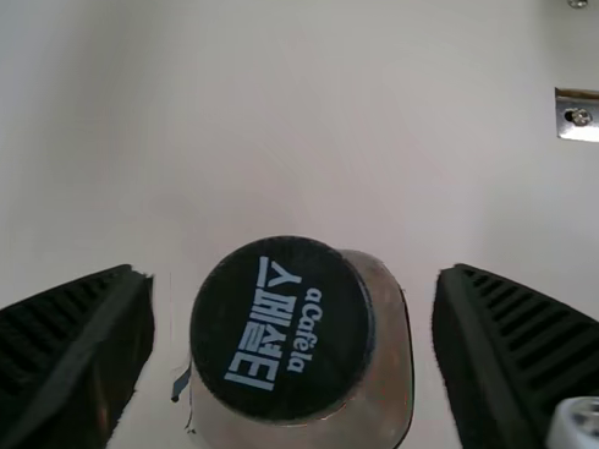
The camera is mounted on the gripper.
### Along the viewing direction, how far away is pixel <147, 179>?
About 300 mm.

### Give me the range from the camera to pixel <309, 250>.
The camera is 102 mm from pixel <309, 250>.

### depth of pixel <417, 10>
Pixel <417, 10> sits about 338 mm away.

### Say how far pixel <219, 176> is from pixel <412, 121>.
~127 mm

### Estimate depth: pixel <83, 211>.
Roughly 295 mm.

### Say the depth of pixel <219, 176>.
Roughly 298 mm from the viewpoint.

